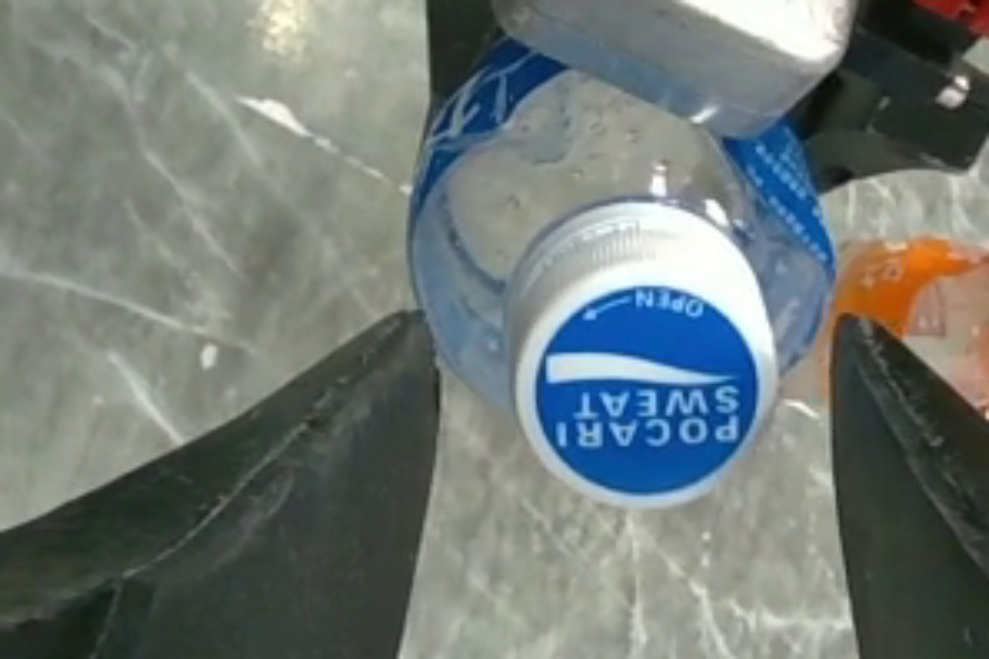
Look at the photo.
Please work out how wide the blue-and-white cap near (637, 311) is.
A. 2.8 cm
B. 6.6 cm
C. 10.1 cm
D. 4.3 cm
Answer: A. 2.8 cm
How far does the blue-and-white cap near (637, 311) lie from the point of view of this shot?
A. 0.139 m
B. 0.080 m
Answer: A. 0.139 m
